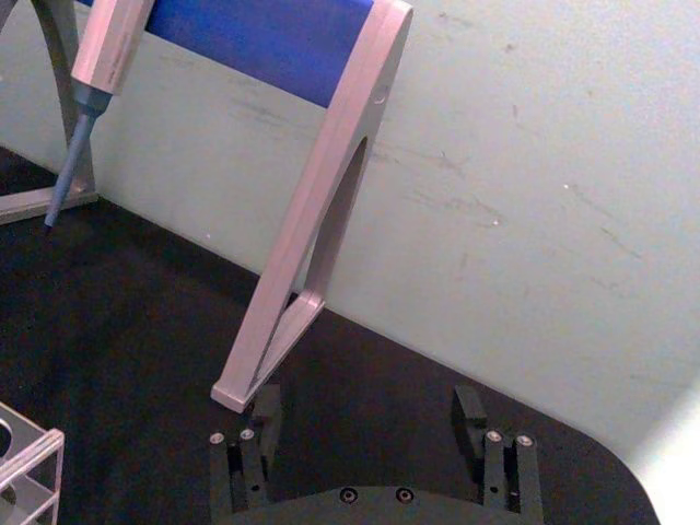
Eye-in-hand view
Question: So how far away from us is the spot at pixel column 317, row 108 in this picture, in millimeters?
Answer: Approximately 395 mm

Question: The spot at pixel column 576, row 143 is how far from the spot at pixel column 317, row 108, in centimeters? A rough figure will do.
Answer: Approximately 22 cm

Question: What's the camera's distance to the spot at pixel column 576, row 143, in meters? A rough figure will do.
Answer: Approximately 0.35 m

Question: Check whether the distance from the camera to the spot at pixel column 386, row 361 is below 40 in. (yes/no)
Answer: Yes

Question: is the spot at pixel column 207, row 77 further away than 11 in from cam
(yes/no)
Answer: Yes

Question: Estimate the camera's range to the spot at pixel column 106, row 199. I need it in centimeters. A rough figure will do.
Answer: Approximately 49 cm

